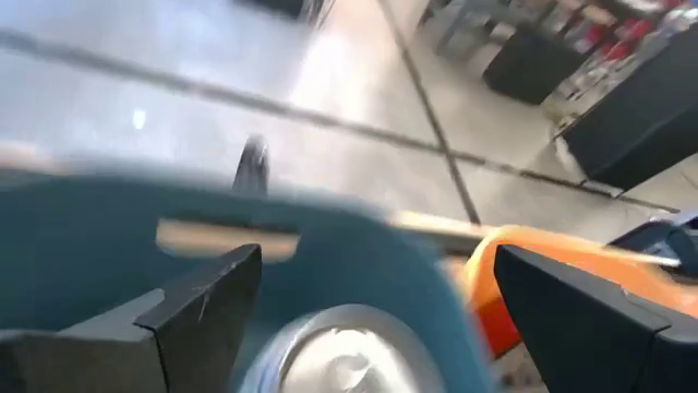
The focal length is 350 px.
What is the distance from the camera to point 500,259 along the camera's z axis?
0.11m

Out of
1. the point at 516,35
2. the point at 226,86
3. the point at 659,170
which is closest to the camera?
the point at 226,86

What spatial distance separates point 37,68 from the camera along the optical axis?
1.32m

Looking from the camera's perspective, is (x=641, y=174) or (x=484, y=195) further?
(x=641, y=174)

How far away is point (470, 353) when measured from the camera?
0.447 feet

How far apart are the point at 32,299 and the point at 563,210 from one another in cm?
279.6

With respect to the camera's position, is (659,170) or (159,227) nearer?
(159,227)

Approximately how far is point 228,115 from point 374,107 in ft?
3.10

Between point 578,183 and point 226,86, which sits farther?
point 578,183

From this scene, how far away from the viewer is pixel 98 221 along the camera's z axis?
0.13 m

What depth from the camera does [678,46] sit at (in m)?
2.38

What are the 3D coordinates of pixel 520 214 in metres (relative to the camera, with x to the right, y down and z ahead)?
(1.045, 0.091, 2.171)

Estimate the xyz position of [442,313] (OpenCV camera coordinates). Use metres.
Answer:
(0.039, 0.049, 0.151)

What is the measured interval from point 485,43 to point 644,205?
2.07 metres

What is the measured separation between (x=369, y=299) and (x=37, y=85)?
1.66m

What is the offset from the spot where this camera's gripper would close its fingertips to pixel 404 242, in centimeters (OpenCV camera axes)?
(1.4, 0.1, 5.5)

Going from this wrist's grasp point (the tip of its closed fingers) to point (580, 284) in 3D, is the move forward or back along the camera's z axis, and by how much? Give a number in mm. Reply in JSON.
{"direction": "back", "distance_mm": 33}

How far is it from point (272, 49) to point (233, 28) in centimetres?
24.5

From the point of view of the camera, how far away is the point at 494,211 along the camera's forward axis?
6.762 ft

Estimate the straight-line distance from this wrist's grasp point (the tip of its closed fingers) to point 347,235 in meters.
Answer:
0.06

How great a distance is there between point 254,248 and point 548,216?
2.56 m

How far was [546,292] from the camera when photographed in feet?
0.27

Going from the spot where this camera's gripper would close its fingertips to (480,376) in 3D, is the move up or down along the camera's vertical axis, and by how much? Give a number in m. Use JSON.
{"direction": "down", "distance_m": 0.046}

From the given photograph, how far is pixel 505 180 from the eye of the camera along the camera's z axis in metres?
2.35

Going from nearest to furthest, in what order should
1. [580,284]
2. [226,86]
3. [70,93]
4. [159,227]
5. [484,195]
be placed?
[580,284]
[159,227]
[70,93]
[226,86]
[484,195]

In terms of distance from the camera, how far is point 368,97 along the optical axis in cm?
224.1

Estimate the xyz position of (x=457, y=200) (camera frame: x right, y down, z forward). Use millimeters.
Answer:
(587, 4, 1954)
